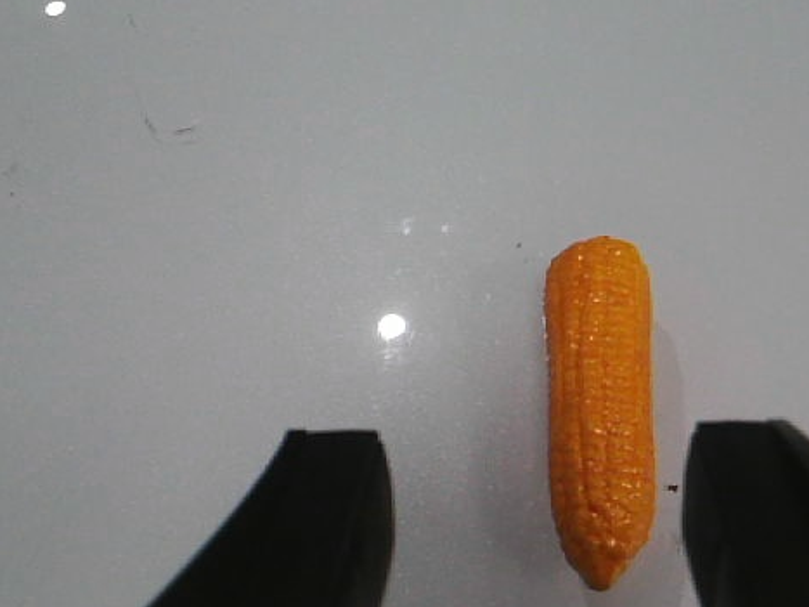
Query: Ignore everything else; how wide is the corn, in centimeters?
Result: 3.7 cm
Query: I'd like the distance from the camera to the corn. Answer in centimeters.
Result: 33.3 cm
Query: How long is the corn, in centimeters?
Result: 13.2 cm
